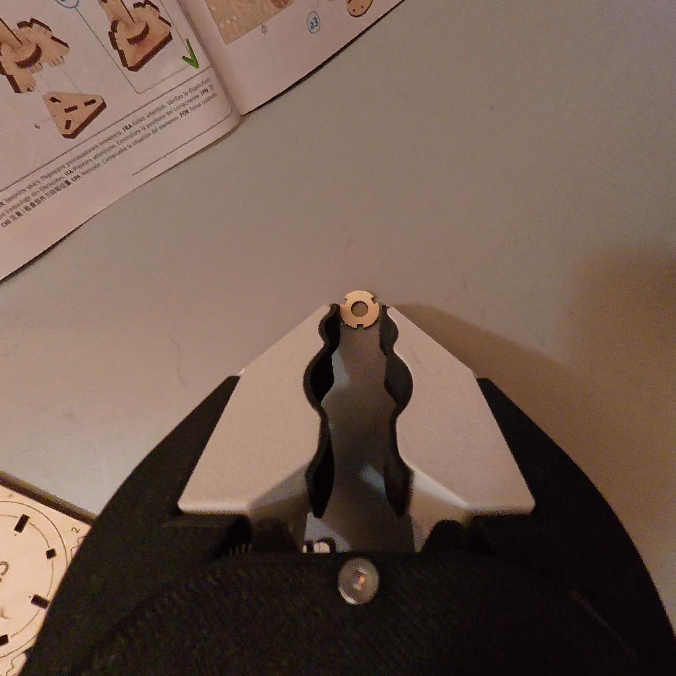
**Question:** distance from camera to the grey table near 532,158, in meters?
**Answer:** approx. 0.167 meters

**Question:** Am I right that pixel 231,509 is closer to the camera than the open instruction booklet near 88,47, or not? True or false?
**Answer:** true

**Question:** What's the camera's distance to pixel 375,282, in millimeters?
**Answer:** approx. 157 millimeters

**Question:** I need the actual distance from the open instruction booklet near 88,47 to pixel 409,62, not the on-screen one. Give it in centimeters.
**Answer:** approx. 14.1 centimeters

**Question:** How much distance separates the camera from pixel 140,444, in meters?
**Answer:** approx. 0.146 meters

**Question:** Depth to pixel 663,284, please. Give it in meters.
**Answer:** approx. 0.150 meters

